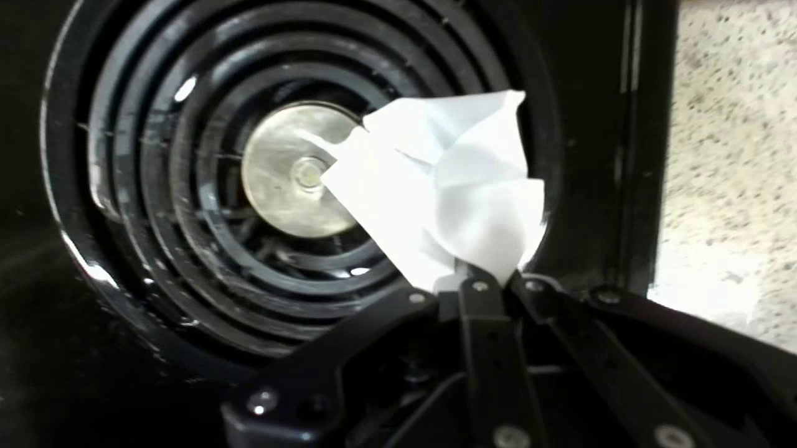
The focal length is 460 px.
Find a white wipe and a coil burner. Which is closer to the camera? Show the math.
White wipe: at (436, 193), depth ≈ 14.5 cm
Coil burner: at (292, 187), depth ≈ 20.5 cm
Compare the depths: 14.5 < 20.5
Answer: white wipe
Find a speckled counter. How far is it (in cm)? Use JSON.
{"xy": [728, 156], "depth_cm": 28.3}
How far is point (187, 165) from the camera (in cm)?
20.1
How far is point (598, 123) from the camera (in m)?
0.219
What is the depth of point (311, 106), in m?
0.198
